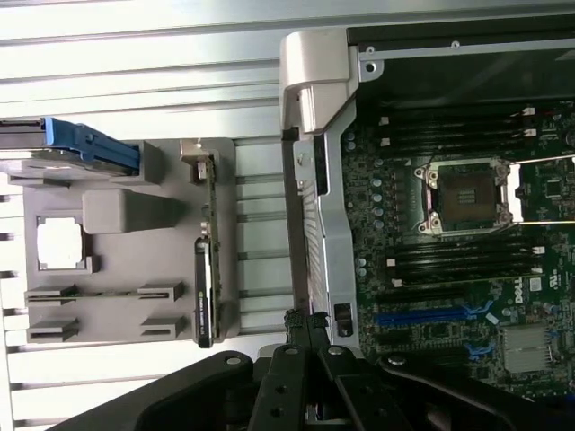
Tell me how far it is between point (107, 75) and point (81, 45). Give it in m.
0.042 m
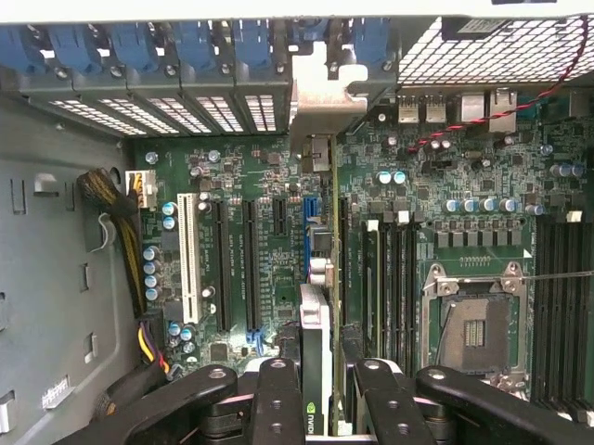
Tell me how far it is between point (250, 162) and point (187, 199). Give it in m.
0.048 m
